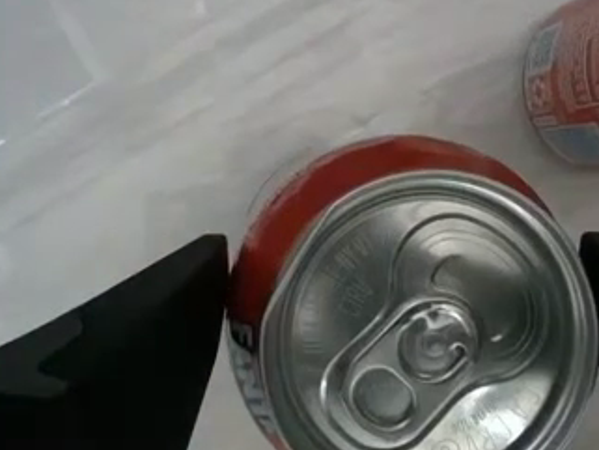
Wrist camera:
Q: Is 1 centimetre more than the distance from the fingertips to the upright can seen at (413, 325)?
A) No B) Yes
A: A
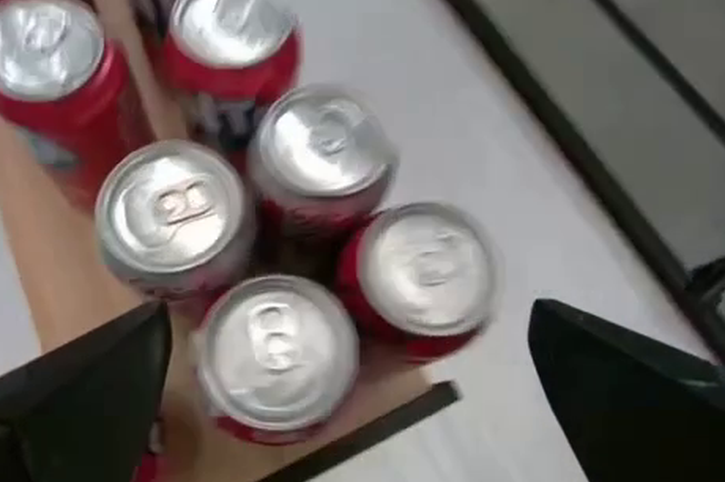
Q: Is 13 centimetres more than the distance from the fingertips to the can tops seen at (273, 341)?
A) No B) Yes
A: B
